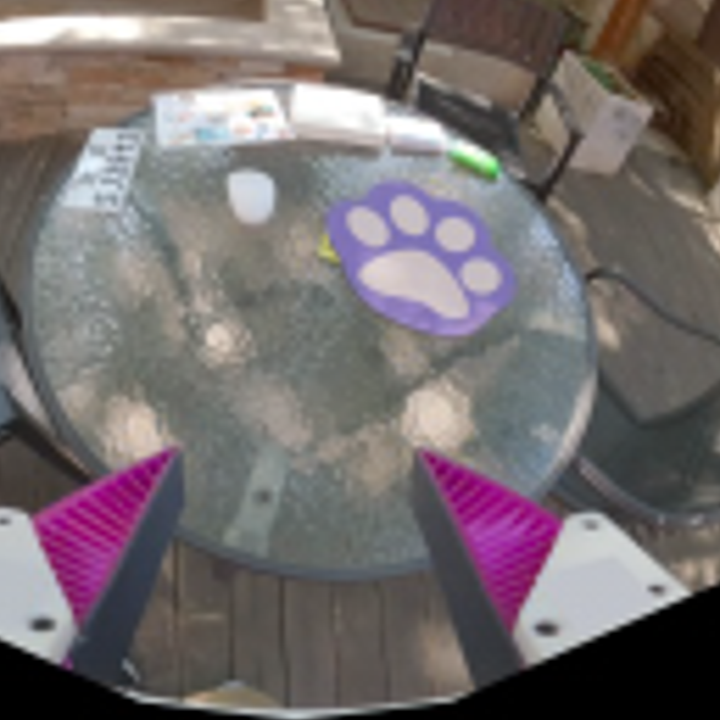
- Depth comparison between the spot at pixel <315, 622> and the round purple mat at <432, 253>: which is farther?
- the spot at pixel <315, 622>
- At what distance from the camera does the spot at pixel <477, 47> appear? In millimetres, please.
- 1414 millimetres
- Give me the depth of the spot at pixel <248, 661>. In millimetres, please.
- 934 millimetres
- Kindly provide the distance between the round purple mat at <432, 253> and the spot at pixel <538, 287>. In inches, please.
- 6.8 inches
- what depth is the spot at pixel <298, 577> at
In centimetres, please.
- 41.6 centimetres
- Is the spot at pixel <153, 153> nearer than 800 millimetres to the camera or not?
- yes
